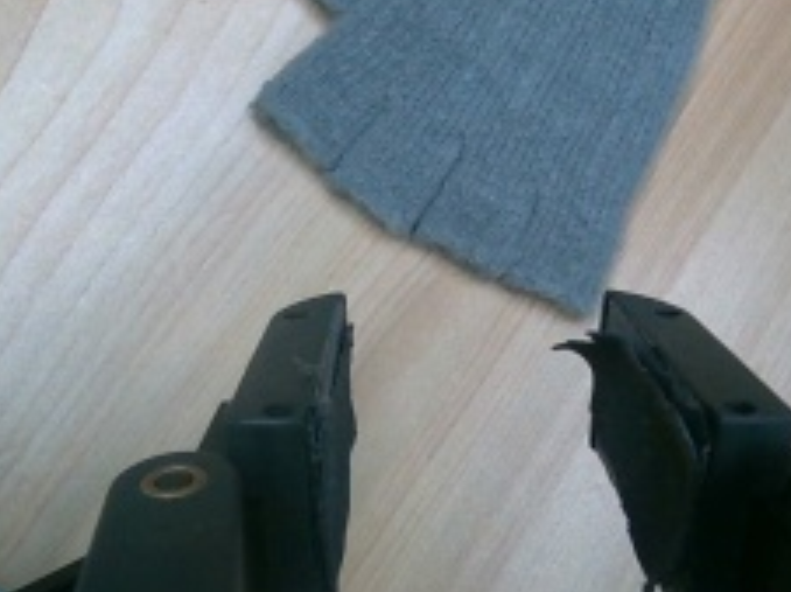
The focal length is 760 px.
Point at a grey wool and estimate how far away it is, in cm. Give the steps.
Pixel: (470, 106)
Edges: (338, 17), (655, 147)
Size in the image = √((655 − 338)² + (147 − 17)²) = 343 px
True size ≈ 8.8 cm
Depth = focal length × true size / size in the image = 760 × 8.8 / 343 = 19.5 cm
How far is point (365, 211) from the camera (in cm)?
18.5
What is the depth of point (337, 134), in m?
0.18
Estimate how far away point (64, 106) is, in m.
0.18
